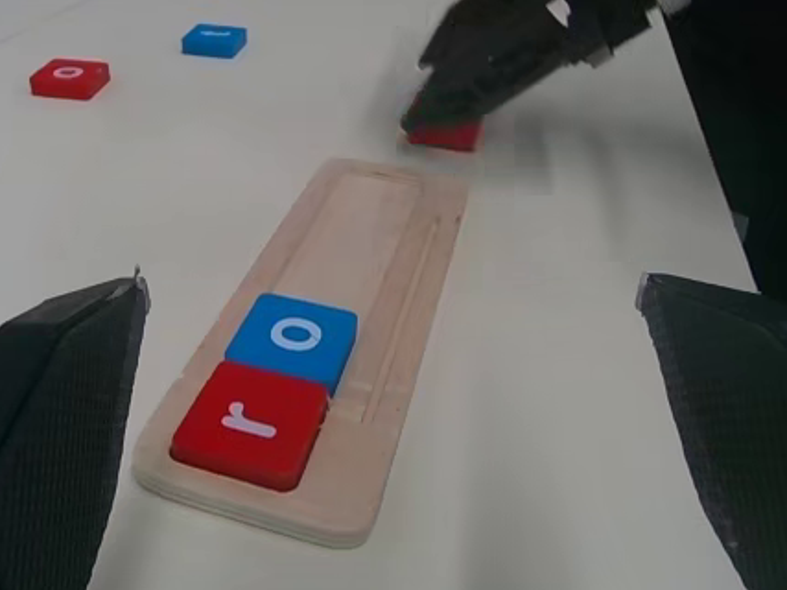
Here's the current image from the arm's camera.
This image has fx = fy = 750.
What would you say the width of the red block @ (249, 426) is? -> 0.032 m wide.
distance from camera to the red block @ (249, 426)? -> Around 0.184 m.
